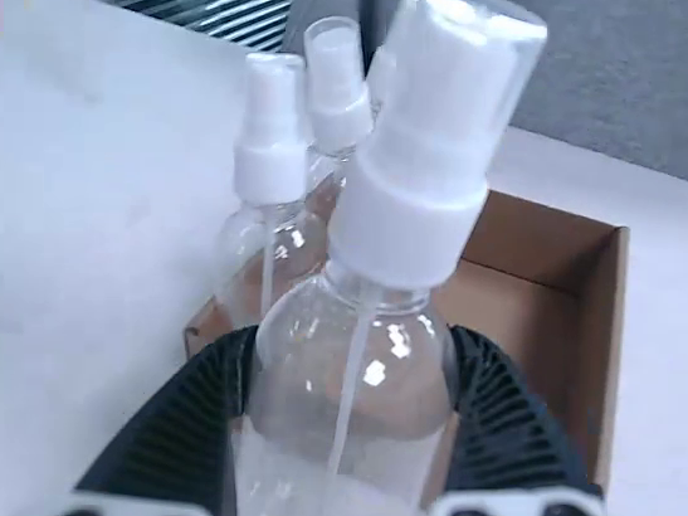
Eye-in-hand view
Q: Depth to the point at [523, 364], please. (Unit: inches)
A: 11.3 inches
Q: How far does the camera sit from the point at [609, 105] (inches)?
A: 18.0 inches
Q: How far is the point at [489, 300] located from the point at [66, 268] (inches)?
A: 9.2 inches
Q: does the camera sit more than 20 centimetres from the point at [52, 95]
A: yes
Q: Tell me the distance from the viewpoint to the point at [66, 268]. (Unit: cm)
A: 31.3 centimetres
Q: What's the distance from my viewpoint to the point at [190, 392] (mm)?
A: 104 millimetres
